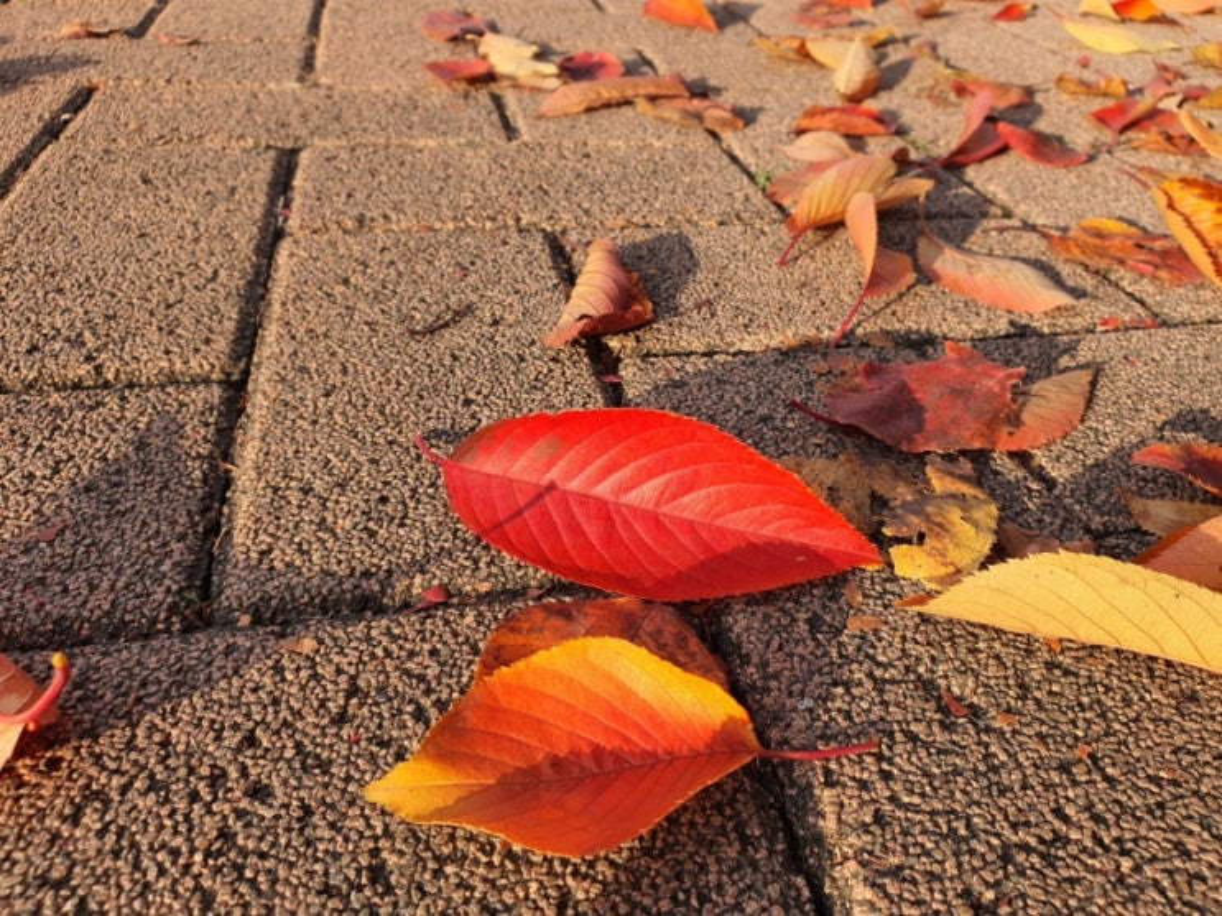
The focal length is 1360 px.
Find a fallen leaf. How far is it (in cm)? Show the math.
Location: (578, 750)
Endpoints: (365, 790), (874, 745)
Size in pixels = sqrt((874 - 365)^2 + (790 - 745)^2) = 511 px
True size ≈ 10.2 cm
Distance from the camera = focal length * true size / size in pixels = 1360 * 10.2 / 511 = 27.1 cm
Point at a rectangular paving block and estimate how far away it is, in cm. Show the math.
Location: (522, 186)
Endpoints: (298, 186), (765, 199)
Size in pixels = sqrt((765 - 298)^2 + (199 - 186)^2) = 467 px
True size ≈ 17.5 cm
Distance from the camera = focal length * true size / size in pixels = 1360 * 17.5 / 467 = 51.0 cm
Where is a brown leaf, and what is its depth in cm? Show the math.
Location: (949, 403)
Endpoints: (824, 397), (1078, 416)
Size in pixels = sqrt((1078 - 824)^2 + (416 - 397)^2) = 255 px
True size ≈ 7.0 cm
Distance from the camera = focal length * true size / size in pixels = 1360 * 7.0 / 255 = 37.3 cm
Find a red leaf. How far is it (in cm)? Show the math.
Location: (645, 507)
Endpoints: (421, 444), (875, 553)
Size in pixels = sqrt((875 - 421)^2 + (553 - 444)^2) = 467 px
True size ≈ 10.8 cm
Distance from the camera = focal length * true size / size in pixels = 1360 * 10.8 / 467 = 31.5 cm
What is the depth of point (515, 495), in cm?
32.5
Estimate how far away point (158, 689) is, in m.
0.293
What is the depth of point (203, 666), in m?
0.298
